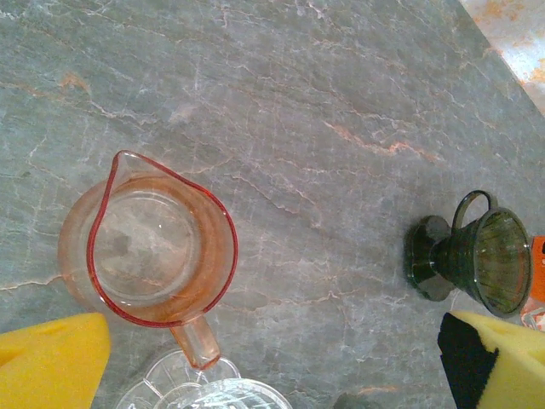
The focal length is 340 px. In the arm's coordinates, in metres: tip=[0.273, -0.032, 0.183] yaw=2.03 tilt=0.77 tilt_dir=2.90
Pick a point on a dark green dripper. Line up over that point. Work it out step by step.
Dark green dripper: at (486, 261)
Going straight down, the gripper lands at: (149, 277)
Offset right in the image: about 0.341 m
Offset up in the image: about -0.001 m
Image right, in the arm's axes = (cos(yaw), sin(yaw)) = (cos(2.03), sin(2.03)) = (-0.443, 0.896)
Image up, in the arm's axes = (-sin(yaw), cos(yaw)) = (-0.896, -0.443)
Move = offset right * image right + offset up * image up = 0.341 * (-0.443, 0.896) + (-0.001) * (-0.896, -0.443) = (-0.150, 0.306) m
New position = tip + move = (0.273, -0.032) + (-0.150, 0.306) = (0.123, 0.274) m
Length of the move = sqrt((-0.150)^2 + 0.306^2) = 0.341 m
Already lined up (within 0.02 m)? 0.341 >= 0.02, so no
